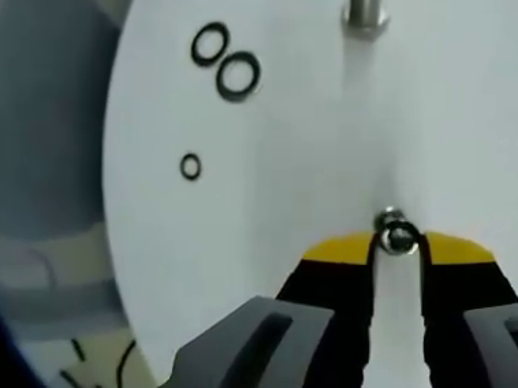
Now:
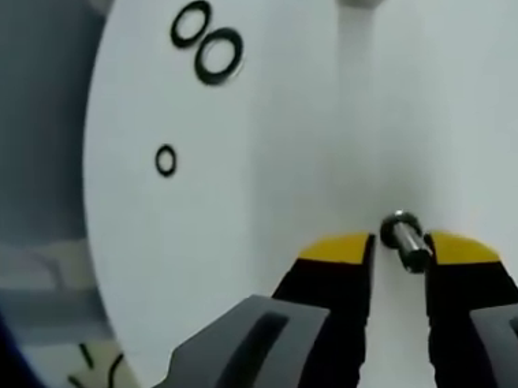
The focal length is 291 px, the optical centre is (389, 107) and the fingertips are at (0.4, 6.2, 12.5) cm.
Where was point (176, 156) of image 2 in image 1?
[200, 163]
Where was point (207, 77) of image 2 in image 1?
[227, 94]
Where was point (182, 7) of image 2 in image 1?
[200, 27]
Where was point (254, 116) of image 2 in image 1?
[271, 131]
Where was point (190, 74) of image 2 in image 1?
[211, 91]
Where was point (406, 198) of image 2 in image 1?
[402, 202]
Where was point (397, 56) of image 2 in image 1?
[395, 79]
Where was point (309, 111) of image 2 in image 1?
[318, 128]
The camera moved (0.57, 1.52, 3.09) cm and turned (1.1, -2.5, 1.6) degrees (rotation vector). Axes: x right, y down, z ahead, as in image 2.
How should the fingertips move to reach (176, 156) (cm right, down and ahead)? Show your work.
In image 1: (200, 163)
Lens distortion: too large to triangulate
Estimated depth ≈ 12.9 cm
Right of the camera ≈ -12.0 cm
Down from the camera ≈ 2.8 cm
From the fingertips = (right, down, depth) − fingertips = (-12.0, 2.8, 12.9) − (0.4, 6.2, 12.5) = (-12.4, -3.4, 0.4) cm
Is that point where the fingertips would close? no
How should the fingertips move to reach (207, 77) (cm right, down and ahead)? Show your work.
In image 1: (227, 94)
Lens distortion: too large to triangulate
Estimated depth ≈ 14.1 cm
Right of the camera ≈ -10.4 cm
Down from the camera ≈ -1.7 cm
From the fingertips = (right, down, depth) − fingertips = (-10.4, -1.7, 14.1) − (0.4, 6.2, 12.5) = (-10.8, -7.9, 1.6) cm
Is that point where the fingertips would close? no
